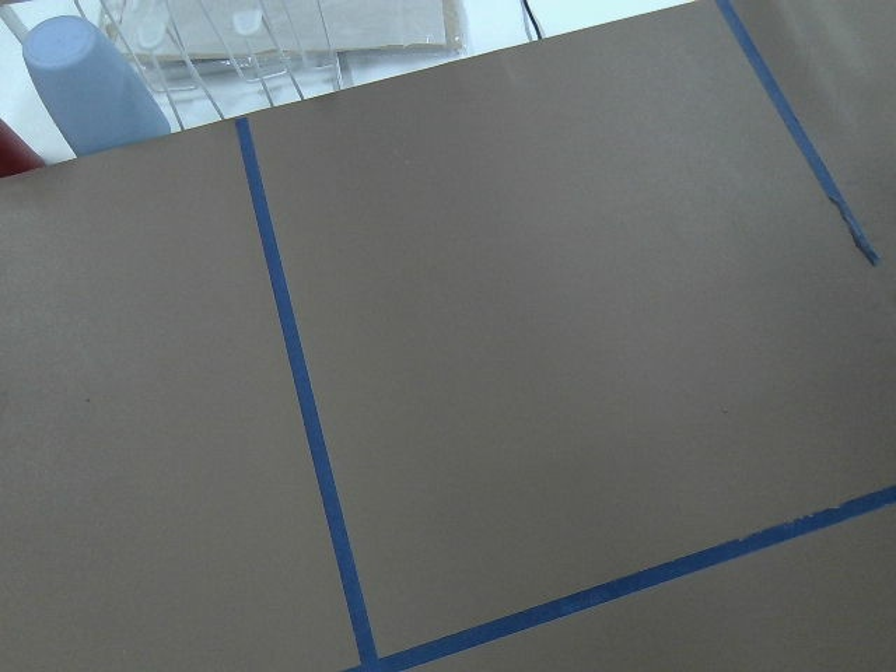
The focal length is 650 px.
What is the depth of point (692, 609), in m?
0.386
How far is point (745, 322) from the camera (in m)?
0.444
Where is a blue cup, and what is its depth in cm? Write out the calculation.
Pixel: (98, 101)
Edges: (50, 113), (128, 63)
Size in pixels = sqrt((128 - 50)**2 + (113 - 63)**2) = 93 px
Physical size ~ 6.8 cm
Distance from the camera = focal length * physical size / size in pixels = 650 * 6.8 / 93 = 47.5 cm
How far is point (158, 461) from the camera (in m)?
0.417
